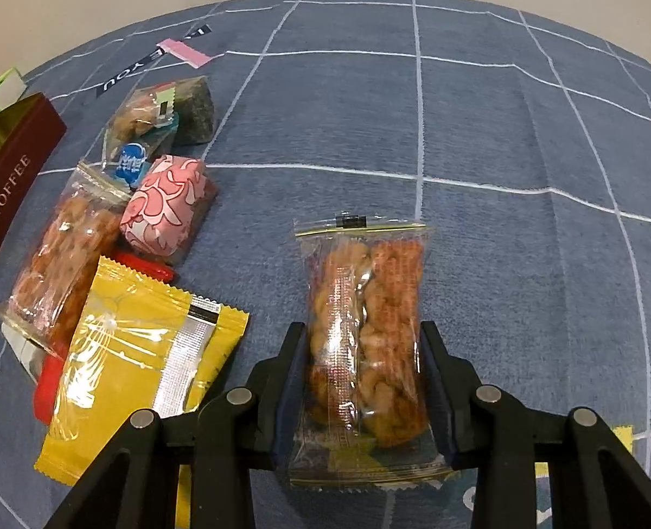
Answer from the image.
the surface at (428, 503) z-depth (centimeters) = 9.5
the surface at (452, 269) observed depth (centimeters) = 13.6
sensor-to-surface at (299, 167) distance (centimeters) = 17.0
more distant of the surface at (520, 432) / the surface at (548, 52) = surface at (548, 52)
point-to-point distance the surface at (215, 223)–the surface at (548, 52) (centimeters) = 31.8
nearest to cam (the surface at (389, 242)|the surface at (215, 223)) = surface at (389, 242)
